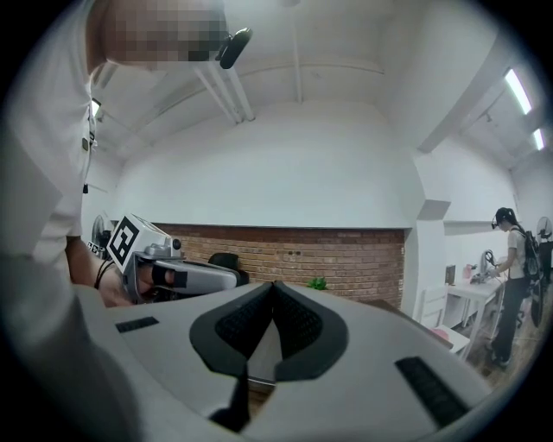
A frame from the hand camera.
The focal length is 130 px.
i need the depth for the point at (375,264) The camera is 1014 millimetres from the point at (375,264).
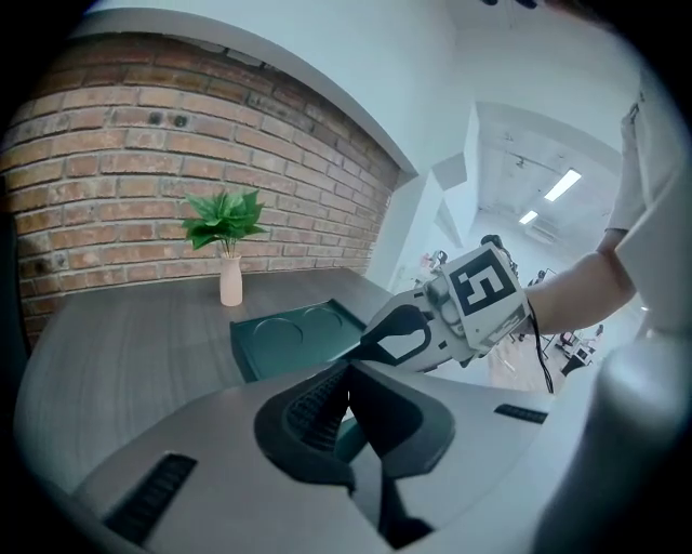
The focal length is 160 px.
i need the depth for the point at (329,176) The camera is 613 millimetres from the point at (329,176).
